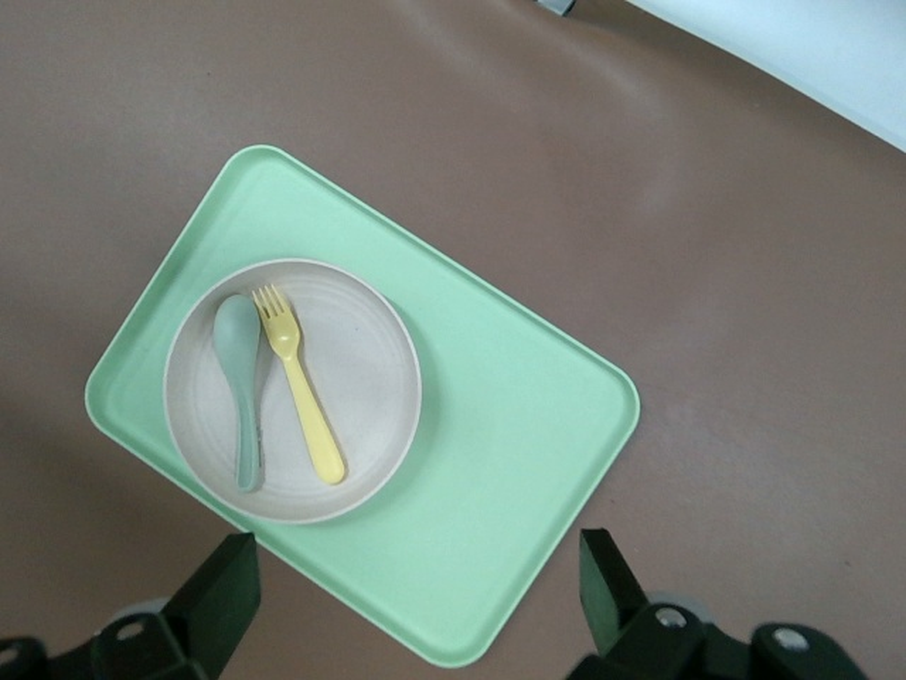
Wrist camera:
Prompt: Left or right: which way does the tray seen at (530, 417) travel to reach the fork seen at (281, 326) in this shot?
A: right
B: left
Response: B

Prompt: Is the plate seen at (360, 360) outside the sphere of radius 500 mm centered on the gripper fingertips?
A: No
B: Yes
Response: A

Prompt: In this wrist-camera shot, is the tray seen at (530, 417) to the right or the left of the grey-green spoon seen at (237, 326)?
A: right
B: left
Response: A

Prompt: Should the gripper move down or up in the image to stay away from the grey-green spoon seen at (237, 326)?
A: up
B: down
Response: B

